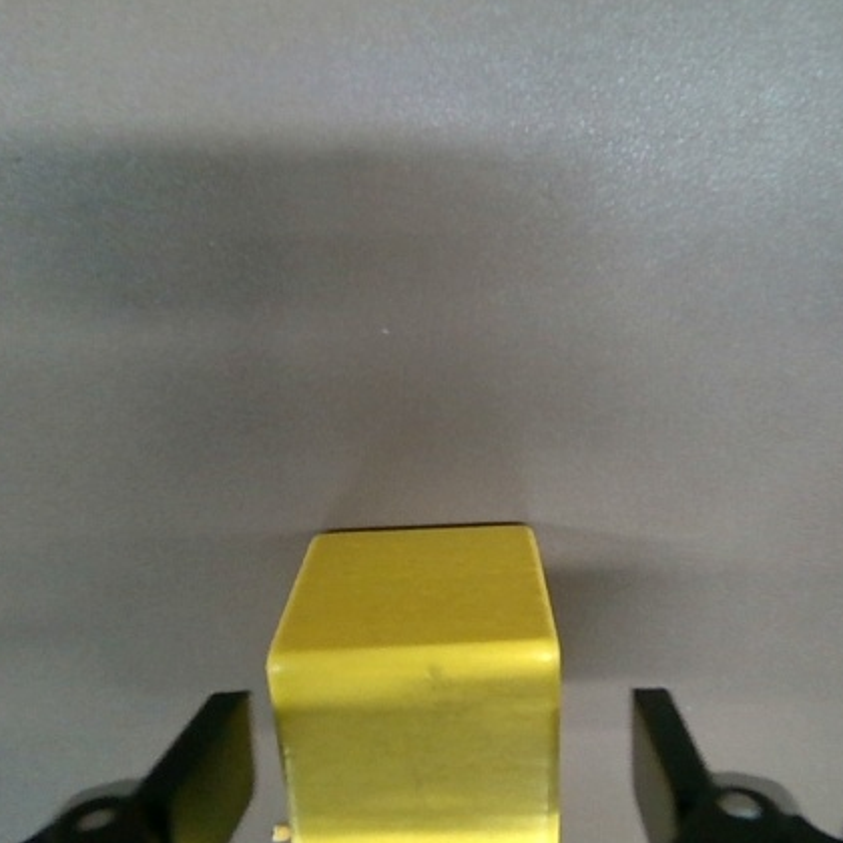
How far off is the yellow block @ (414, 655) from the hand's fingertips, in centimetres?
4.0 cm
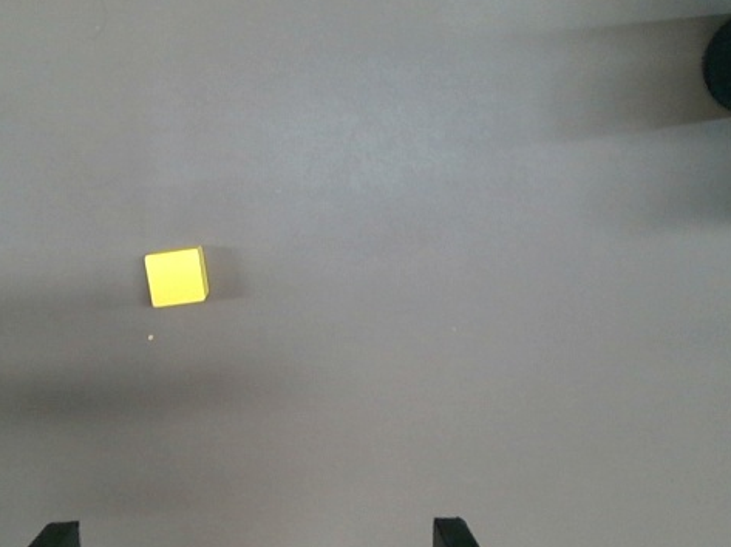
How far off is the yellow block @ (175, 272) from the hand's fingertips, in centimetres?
41.1 cm
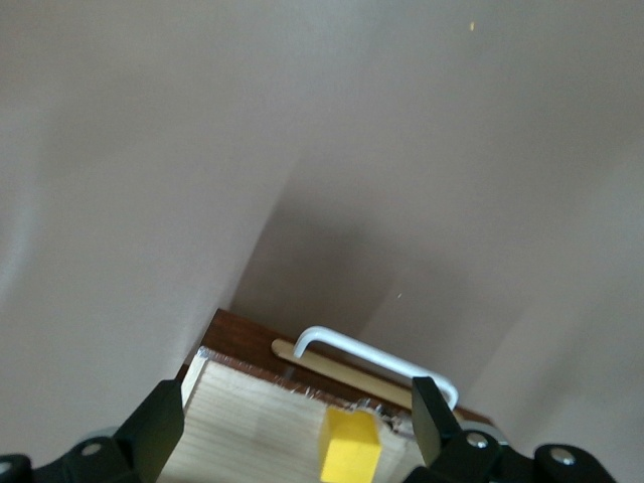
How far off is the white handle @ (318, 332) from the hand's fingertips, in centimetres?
18.4 cm
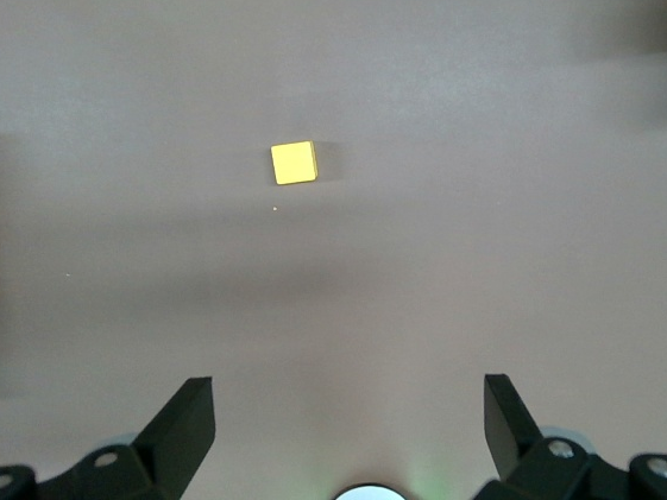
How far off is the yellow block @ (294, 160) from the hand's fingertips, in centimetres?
44.8 cm
